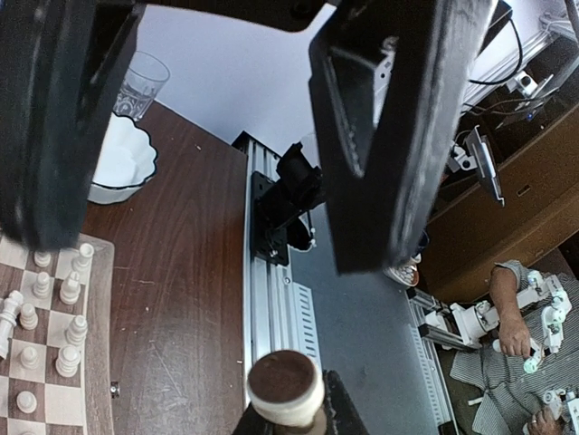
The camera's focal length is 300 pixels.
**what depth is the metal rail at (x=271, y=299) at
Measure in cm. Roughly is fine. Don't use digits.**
Forty-two centimetres.

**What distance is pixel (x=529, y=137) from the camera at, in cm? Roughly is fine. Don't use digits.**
Two hundred twenty-nine centimetres.

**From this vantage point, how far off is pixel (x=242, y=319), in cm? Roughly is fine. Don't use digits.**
Thirty-six centimetres.

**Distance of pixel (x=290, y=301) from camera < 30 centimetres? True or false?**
False.

